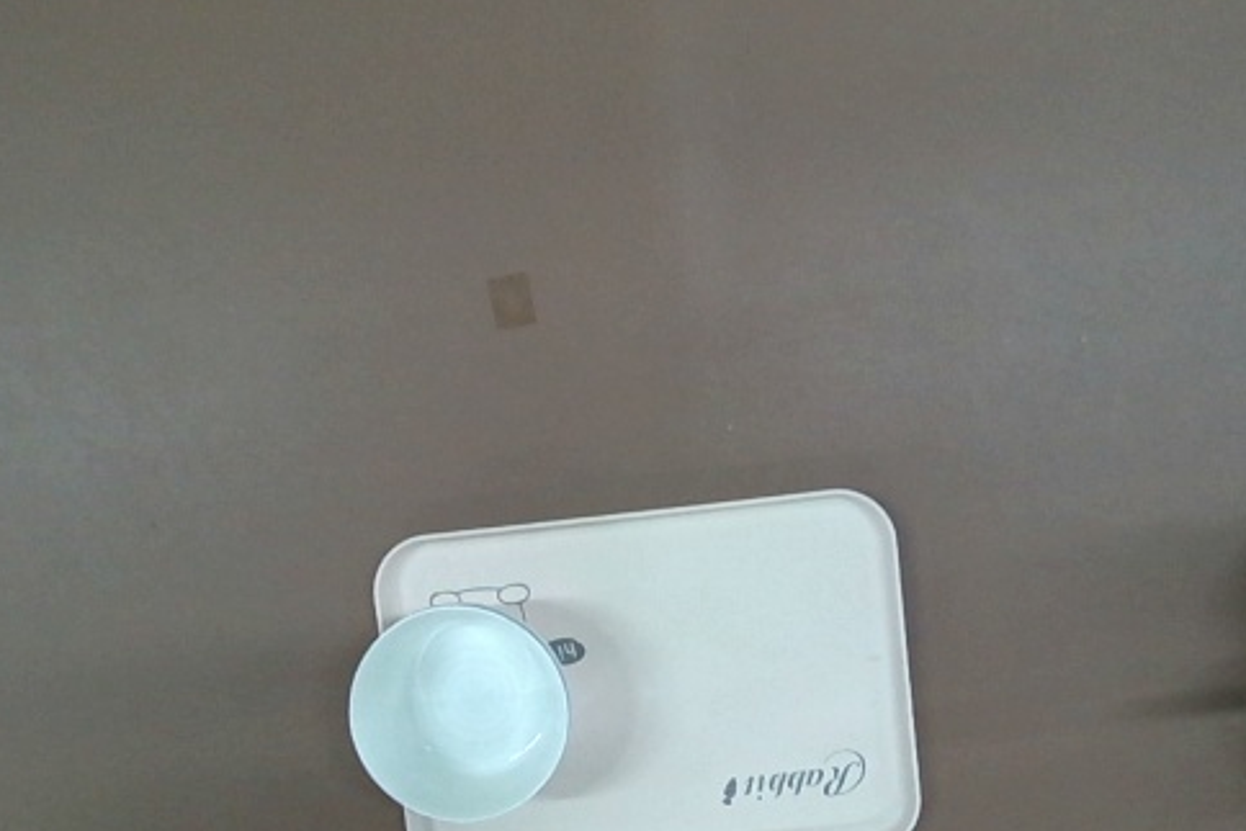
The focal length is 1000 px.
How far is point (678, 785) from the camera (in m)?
0.597
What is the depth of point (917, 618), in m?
0.589
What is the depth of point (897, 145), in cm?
56.6
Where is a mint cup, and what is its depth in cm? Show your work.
Location: (459, 713)
Edge pixels: (351, 713), (567, 713)
Size in the image = 567 - 351 = 216 px
Real size ≈ 11.8 cm
Distance = focal length × real size / size in the image = 1000 × 11.8 / 216 = 54.6 cm
